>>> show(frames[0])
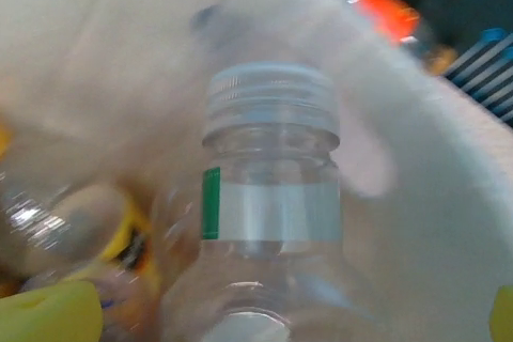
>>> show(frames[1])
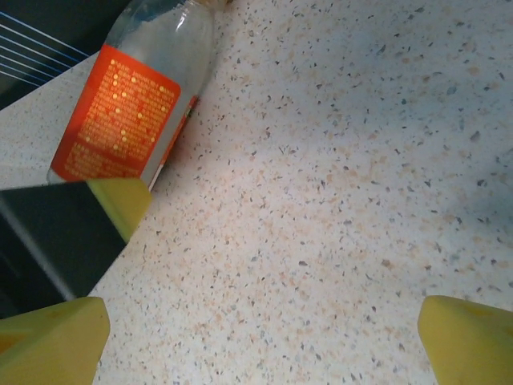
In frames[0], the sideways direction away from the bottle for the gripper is right.
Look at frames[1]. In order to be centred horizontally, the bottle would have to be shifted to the right.
